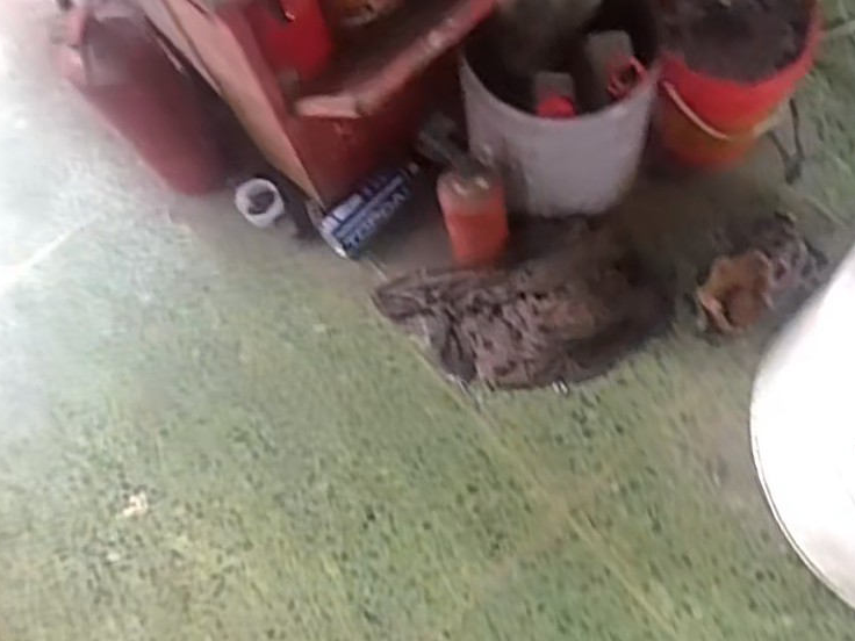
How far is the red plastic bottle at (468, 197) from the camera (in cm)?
113.1
